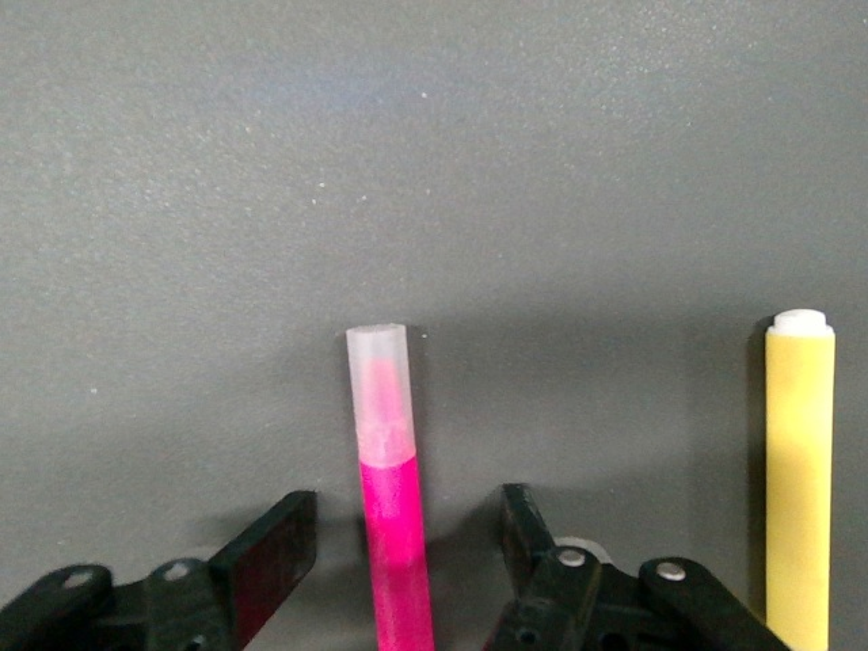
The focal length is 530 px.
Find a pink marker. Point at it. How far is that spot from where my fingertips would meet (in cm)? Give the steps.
Where the fingertips would meet: at (405, 530), depth ≈ 16.4 cm
Pink marker: at (391, 503), depth ≈ 13.8 cm
Forward = object depth − fingertip depth = 13.8 − 16.4 = -2.6 cm
Right of the fingertips ≈ -0.2 cm
Down from the fingertips ≈ -1.7 cm
Straight-line distance = √(forward² + right² + down²) = √((-2.6)² + (-0.2)² + (-1.7)²) = 3.1 cm
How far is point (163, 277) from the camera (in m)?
0.14
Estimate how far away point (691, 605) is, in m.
0.10
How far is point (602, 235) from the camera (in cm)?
14.0
